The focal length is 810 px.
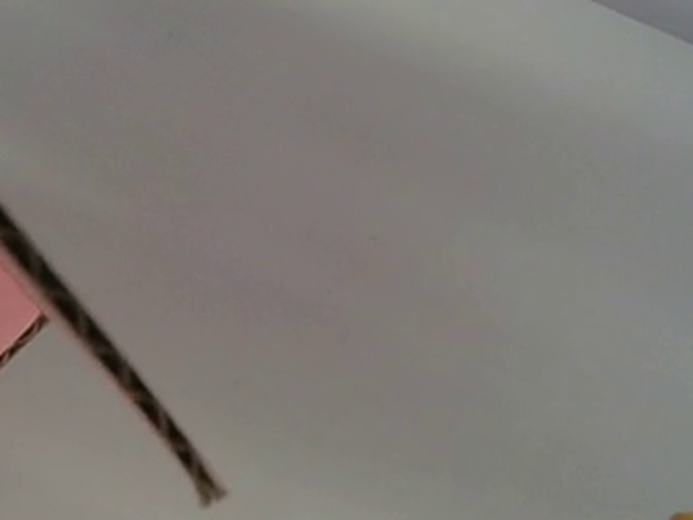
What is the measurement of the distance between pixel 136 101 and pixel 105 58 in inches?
1.32

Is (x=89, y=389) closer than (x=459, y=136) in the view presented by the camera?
Yes

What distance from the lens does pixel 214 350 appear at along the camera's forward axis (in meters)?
0.353

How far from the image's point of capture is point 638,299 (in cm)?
41.7

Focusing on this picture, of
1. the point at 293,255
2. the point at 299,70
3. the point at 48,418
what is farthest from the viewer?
the point at 299,70

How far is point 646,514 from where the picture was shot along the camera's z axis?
14.27 inches

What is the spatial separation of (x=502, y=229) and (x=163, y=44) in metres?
0.207

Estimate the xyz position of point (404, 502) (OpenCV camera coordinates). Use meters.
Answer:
(0.023, 0.101, 0.341)

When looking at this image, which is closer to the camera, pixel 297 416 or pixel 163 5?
pixel 297 416

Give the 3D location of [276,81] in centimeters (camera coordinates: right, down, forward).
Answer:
(-3.9, -9.8, 43.5)

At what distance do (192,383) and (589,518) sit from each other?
0.179 m

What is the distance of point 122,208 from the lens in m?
0.377

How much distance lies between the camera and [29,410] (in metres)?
0.322

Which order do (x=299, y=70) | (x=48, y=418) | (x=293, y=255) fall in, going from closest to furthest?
1. (x=48, y=418)
2. (x=293, y=255)
3. (x=299, y=70)

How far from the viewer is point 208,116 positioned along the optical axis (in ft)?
1.358

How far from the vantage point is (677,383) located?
1.307 feet

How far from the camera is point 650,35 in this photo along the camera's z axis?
51.5cm

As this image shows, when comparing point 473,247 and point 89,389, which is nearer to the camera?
point 89,389

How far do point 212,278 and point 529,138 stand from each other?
19.7cm

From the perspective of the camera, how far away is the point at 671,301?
16.57 inches

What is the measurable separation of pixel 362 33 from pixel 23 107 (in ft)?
0.641

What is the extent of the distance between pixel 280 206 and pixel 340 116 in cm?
6.9

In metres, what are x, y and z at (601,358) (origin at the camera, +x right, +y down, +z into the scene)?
(0.119, 0.046, 0.395)
